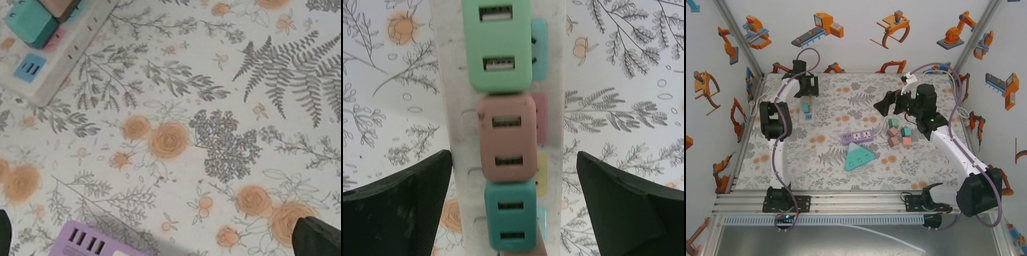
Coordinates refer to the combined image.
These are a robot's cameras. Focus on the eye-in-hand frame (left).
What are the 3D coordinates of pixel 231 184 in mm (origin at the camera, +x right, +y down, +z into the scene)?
(55, 52, 411)

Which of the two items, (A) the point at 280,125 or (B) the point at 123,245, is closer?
(B) the point at 123,245

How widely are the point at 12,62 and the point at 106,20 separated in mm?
125

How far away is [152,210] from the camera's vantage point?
16.69 inches

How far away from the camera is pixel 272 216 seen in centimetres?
38.5

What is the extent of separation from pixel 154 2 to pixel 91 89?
130 mm

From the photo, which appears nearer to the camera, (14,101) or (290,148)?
(290,148)

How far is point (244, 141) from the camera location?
42.6 centimetres

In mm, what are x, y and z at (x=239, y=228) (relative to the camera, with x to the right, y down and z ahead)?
(60, 88, 389)

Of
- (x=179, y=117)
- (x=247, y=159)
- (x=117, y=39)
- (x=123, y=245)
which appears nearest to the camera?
(x=123, y=245)

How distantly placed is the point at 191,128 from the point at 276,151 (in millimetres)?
88

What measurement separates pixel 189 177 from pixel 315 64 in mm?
160

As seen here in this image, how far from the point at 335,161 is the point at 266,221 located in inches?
3.10

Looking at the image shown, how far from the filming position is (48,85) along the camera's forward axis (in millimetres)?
520

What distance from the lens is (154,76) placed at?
49.8cm

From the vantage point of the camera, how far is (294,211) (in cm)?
38.1

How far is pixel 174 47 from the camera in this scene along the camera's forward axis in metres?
0.507

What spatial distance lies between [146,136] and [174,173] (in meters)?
0.054

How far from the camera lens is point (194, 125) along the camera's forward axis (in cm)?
45.2

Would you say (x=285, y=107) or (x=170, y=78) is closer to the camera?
(x=285, y=107)

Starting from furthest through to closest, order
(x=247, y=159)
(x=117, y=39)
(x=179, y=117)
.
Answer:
(x=117, y=39)
(x=179, y=117)
(x=247, y=159)

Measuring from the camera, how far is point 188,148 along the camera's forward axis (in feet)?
1.451

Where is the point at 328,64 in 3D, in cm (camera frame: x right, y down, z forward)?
(14.9, -5.9, 43.5)
